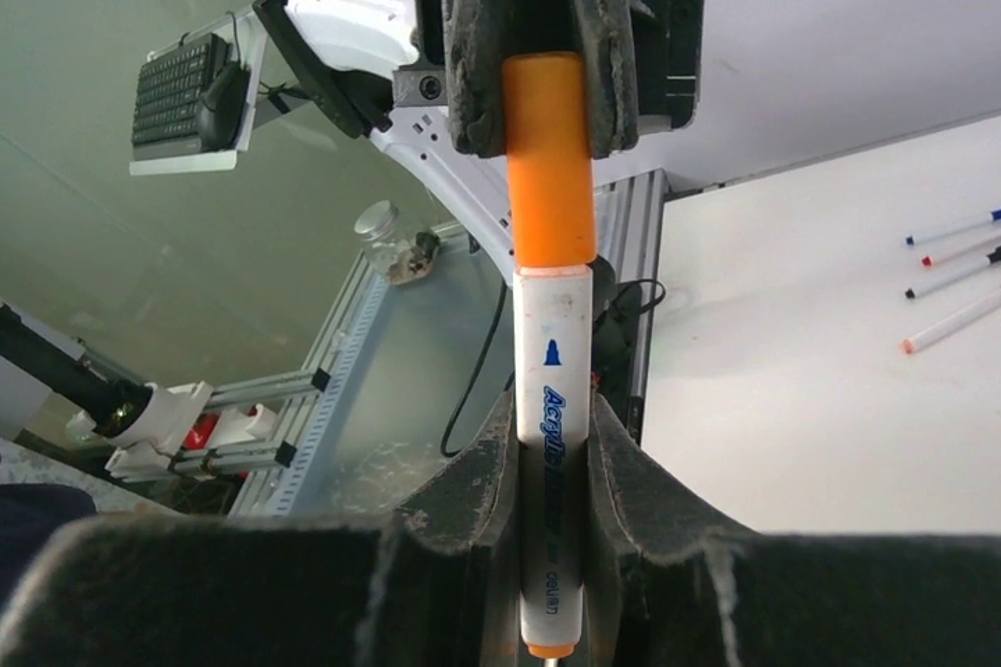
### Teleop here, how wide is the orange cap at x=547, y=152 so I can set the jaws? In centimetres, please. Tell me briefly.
That'd be about 1.2 cm.

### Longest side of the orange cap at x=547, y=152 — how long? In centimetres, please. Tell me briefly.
Approximately 3.0 cm.

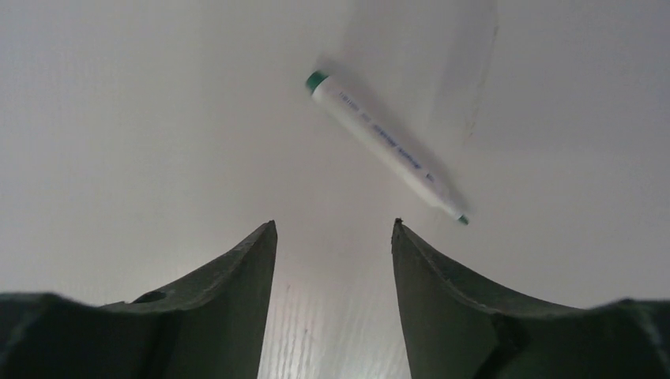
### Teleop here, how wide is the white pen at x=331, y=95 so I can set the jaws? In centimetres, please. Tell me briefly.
That'd be about 1.4 cm.

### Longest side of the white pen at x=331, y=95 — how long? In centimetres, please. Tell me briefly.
Approximately 11.4 cm.

